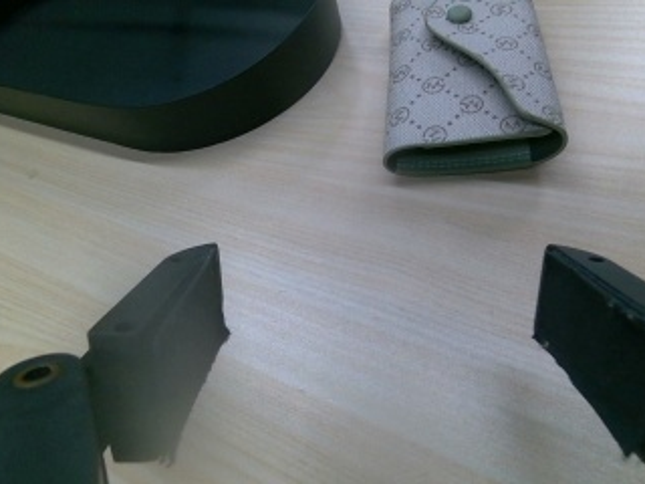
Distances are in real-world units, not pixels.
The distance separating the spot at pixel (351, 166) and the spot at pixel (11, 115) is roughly 22 cm.
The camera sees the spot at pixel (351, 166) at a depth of 19 cm.
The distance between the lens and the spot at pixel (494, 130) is 15 cm.
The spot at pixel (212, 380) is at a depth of 15 cm.
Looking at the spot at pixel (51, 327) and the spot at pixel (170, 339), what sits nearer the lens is the spot at pixel (170, 339).
